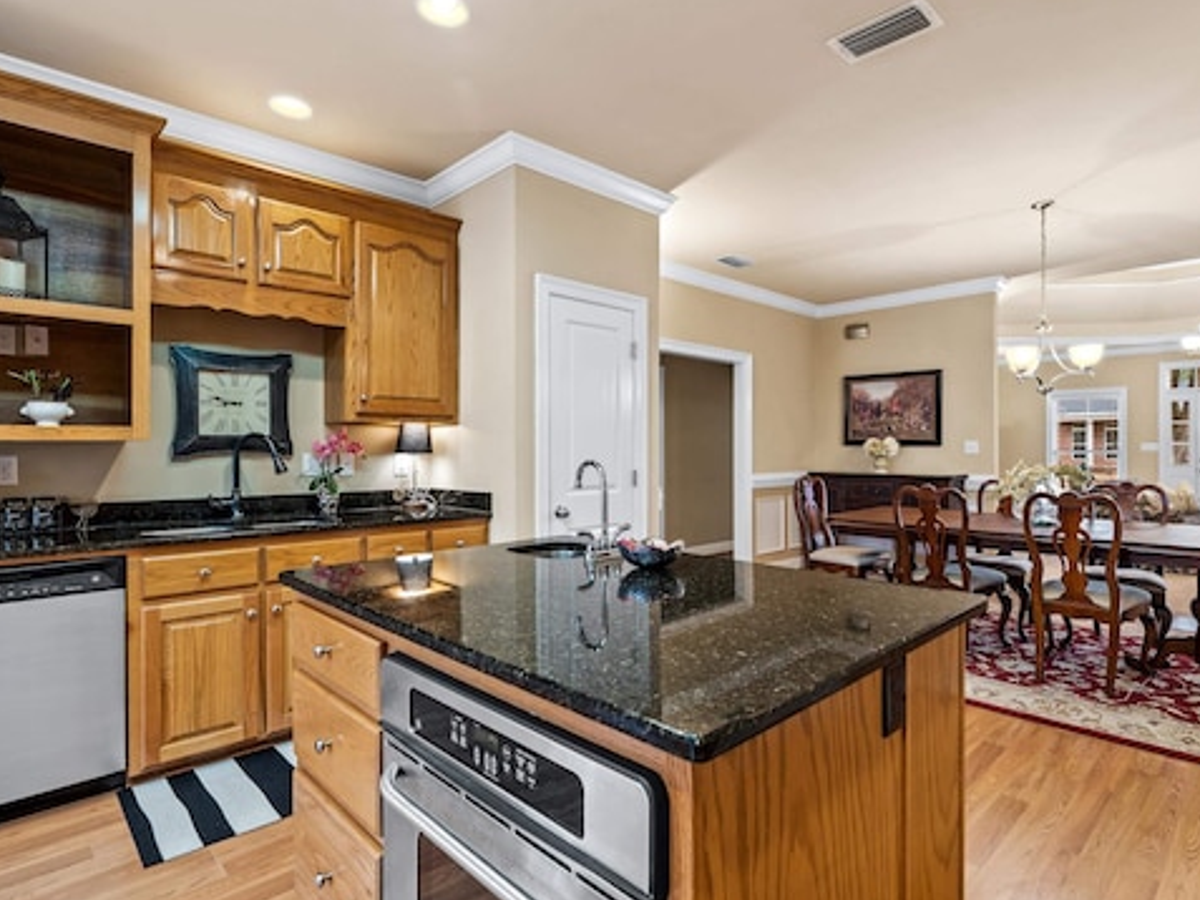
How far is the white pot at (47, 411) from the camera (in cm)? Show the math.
Edge pixels: (19, 410), (74, 413)
Real size: about 21.1 cm
Size in pixels = sqrt((74 - 19)^2 + (413 - 410)^2) = 55 px
Focal length: about 690 px
Depth = focal length * real size / size in pixels = 690 * 21.1 / 55 = 264.7 cm
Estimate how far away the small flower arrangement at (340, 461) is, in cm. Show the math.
Edge pixels: (337, 428), (337, 493)
Real size: about 31.9 cm
Size in pixels = 493 - 428 = 65 px
Depth = focal length * real size / size in pixels = 690 * 31.9 / 65 = 338.6 cm
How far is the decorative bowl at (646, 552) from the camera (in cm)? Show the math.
Edge pixels: (617, 550), (683, 552)
Real size: about 17.8 cm
Size in pixels = sqrt((683 - 617)^2 + (552 - 550)^2) = 66 px
Depth = focal length * real size / size in pixels = 690 * 17.8 / 66 = 186.1 cm
